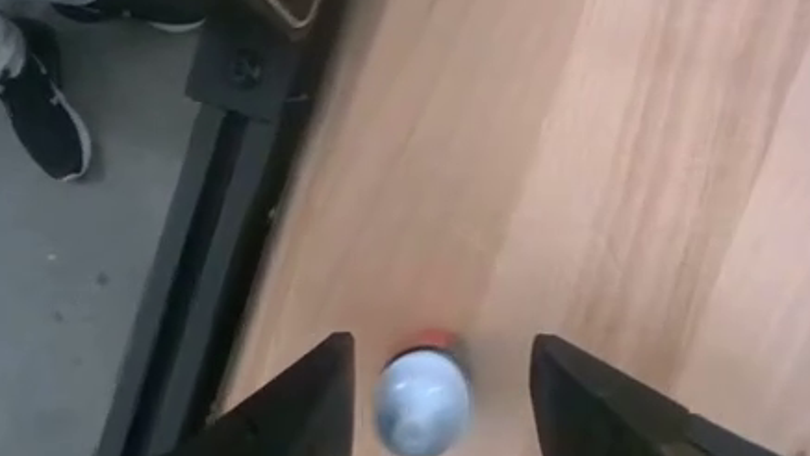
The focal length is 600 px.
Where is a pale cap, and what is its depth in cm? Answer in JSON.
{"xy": [421, 401], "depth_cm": 10.4}
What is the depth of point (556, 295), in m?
0.13
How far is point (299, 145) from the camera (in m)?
0.14
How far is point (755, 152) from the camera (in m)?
0.12
